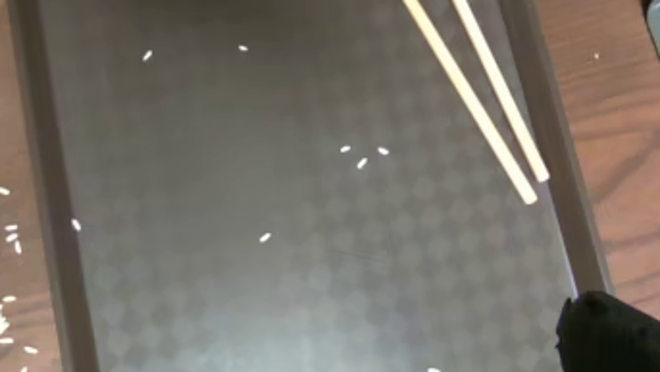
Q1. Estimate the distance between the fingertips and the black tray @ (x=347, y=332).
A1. I'd put it at 27 cm.

